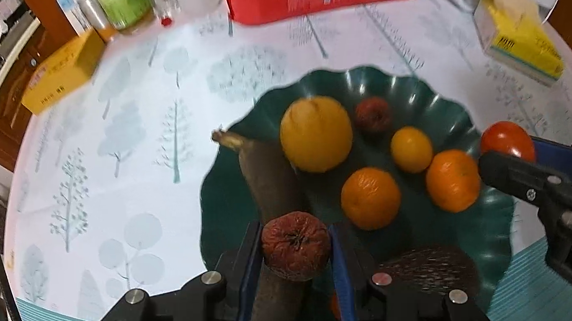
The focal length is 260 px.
If air were blown at the yellow box at (87, 45) from the photo's middle outward, which way would the yellow box at (87, 45) be pushed, right or left?

Left

Would the yellow box at (87, 45) get closer to the centre if the camera's view shifted right?

No

